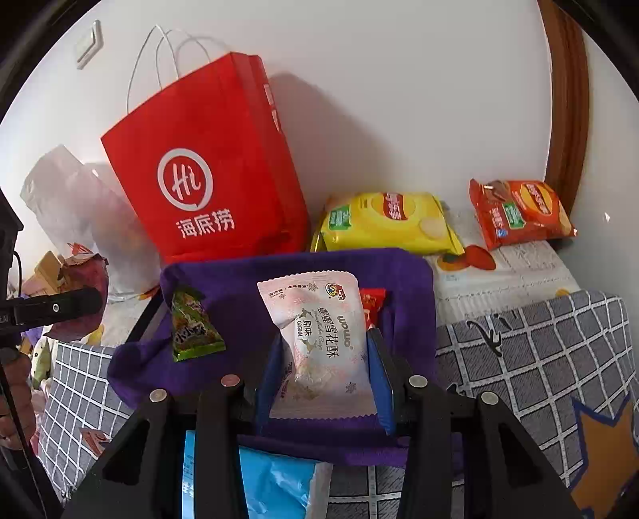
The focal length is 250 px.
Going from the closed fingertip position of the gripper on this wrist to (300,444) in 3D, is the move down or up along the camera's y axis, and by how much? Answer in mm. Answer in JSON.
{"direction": "down", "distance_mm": 78}

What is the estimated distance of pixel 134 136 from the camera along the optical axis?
19.6cm

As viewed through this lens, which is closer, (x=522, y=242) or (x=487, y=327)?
(x=487, y=327)

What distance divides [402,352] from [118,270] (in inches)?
16.82

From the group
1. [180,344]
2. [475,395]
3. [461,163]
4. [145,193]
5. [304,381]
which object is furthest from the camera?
[461,163]

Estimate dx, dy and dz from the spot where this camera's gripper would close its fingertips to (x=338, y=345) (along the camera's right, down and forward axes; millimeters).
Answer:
(4, -6, -32)

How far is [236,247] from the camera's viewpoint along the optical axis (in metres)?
0.303

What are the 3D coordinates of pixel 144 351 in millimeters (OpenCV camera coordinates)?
(-228, 101, 238)

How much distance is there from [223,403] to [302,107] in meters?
0.344

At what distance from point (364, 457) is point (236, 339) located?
182 millimetres

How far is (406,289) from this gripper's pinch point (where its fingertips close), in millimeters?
125

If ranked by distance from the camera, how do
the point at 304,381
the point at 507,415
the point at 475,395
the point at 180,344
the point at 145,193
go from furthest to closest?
1. the point at 145,193
2. the point at 180,344
3. the point at 475,395
4. the point at 304,381
5. the point at 507,415

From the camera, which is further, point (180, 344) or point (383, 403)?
point (180, 344)

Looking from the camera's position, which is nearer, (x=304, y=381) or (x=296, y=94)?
(x=304, y=381)

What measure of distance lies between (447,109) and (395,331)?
0.310 m

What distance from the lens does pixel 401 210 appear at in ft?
0.991

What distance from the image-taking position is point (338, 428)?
0.534ft

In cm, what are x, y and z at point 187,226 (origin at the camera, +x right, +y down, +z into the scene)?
(-18.3, -6.1, 29.0)

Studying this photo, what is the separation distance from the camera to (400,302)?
0.730ft

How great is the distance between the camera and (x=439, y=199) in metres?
0.361

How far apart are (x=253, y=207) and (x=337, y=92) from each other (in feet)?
0.631

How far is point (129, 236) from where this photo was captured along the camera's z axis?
0.998 ft

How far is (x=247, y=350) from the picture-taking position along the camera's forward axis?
236 mm

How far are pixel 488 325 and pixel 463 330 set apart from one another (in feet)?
0.090

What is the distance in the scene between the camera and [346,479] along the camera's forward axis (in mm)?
132

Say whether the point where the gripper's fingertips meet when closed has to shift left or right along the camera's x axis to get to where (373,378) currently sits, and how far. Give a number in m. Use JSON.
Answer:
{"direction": "right", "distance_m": 0.019}

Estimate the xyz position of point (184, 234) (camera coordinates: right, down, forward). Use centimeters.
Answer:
(-19.4, -5.2, 30.0)
